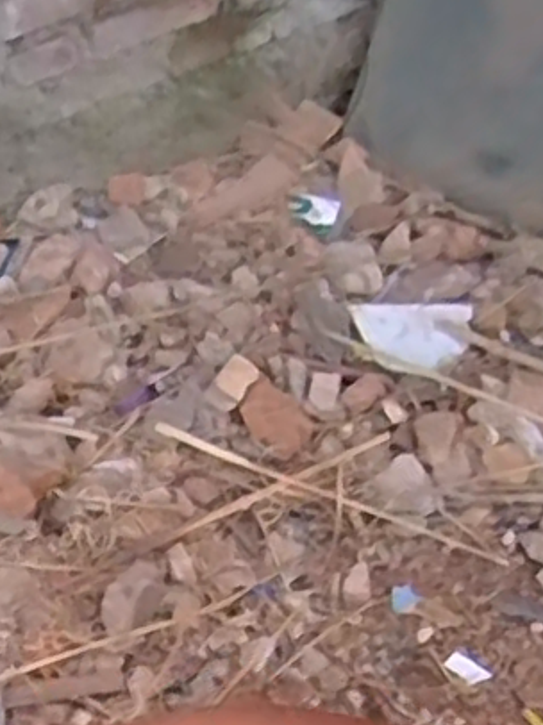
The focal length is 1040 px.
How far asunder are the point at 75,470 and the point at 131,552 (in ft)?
0.425

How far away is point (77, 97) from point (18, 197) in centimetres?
16.3

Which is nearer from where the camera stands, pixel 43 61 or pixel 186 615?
pixel 186 615

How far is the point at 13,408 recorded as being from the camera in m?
1.185

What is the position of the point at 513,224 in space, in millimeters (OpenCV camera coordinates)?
(351, -196, 1589)

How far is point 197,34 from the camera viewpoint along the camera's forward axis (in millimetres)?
1607

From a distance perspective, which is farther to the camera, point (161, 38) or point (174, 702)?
point (161, 38)

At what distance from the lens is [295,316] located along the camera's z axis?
4.576 feet

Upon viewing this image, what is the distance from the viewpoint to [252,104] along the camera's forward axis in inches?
67.48

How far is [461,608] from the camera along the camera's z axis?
1067mm

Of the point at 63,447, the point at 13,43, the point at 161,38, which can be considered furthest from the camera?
the point at 161,38

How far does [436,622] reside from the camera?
1051 millimetres

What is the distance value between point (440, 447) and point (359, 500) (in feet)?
0.429

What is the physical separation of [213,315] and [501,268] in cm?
41.9

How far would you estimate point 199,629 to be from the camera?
1.022 m

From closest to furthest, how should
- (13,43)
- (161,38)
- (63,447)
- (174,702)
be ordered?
(174,702)
(63,447)
(13,43)
(161,38)

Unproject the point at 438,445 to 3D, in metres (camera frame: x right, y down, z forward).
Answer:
(0.192, 0.097, 1.210)

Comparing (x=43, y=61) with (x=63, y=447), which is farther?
(x=43, y=61)

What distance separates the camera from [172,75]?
159.8 cm

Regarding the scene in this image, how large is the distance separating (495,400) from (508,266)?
0.314 metres

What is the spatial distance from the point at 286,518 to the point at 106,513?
19.8 centimetres

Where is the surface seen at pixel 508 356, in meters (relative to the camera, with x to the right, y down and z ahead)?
(0.301, -0.005, 1.364)

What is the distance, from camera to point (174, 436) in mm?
1182
